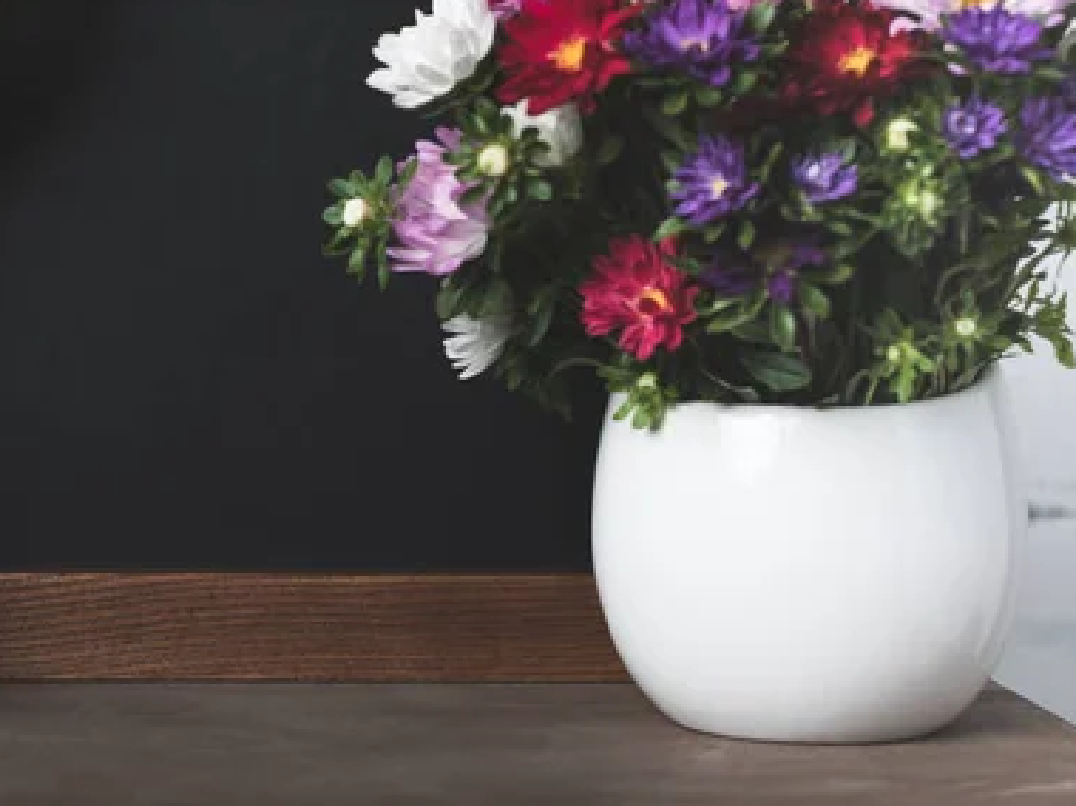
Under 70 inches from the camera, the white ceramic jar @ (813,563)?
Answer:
yep
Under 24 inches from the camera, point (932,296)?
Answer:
nope
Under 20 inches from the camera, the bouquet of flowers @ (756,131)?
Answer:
nope
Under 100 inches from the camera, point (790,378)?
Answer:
yep
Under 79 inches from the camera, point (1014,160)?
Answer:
yep
